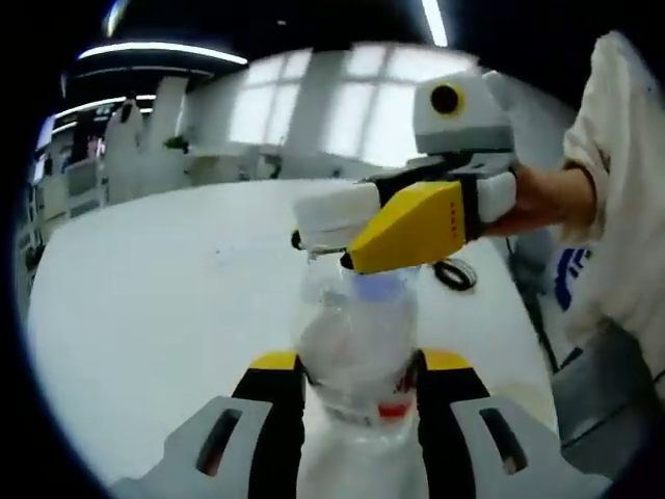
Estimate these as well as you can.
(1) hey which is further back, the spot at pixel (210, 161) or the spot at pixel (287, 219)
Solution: the spot at pixel (210, 161)
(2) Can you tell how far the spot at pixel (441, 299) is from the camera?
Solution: 379 mm
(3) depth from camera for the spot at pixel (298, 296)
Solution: 301 mm
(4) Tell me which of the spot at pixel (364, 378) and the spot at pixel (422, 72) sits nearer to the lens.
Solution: the spot at pixel (364, 378)
